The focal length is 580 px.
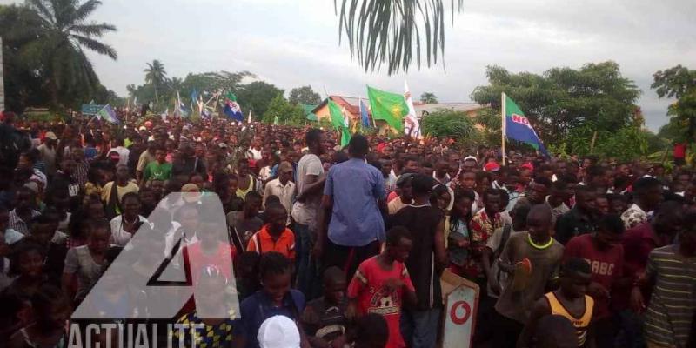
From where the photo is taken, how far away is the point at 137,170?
28.6 feet

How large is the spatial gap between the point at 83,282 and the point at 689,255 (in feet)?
13.3

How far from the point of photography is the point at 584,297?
11.5 ft

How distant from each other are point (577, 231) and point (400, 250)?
6.36 feet

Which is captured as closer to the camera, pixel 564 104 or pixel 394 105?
pixel 394 105

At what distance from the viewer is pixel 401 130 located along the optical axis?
1711 cm

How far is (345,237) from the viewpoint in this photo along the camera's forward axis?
4402mm

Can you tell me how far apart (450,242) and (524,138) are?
6.23 meters

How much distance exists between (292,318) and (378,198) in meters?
1.51

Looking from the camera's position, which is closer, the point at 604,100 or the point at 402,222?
the point at 402,222

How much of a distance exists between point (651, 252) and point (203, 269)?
3111mm

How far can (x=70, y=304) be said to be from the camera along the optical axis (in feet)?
11.7

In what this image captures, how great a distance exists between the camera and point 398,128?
16.3 m

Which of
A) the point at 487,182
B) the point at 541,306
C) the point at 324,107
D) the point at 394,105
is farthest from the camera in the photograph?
the point at 324,107

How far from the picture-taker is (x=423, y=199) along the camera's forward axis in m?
4.30

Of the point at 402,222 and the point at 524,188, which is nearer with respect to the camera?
the point at 402,222

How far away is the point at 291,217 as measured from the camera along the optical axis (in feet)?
20.3

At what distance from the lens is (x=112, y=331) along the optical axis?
356 centimetres

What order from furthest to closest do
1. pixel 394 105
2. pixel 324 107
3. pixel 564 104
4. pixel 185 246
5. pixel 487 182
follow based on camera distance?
pixel 324 107 > pixel 564 104 > pixel 394 105 > pixel 487 182 > pixel 185 246

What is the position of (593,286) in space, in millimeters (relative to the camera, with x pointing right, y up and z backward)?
(1681, -771, -3953)

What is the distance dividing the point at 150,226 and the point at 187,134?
12421 mm

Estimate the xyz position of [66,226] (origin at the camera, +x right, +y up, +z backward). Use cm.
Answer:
(-263, -49, -541)

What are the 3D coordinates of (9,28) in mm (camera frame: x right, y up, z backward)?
(-19331, 8313, -32969)
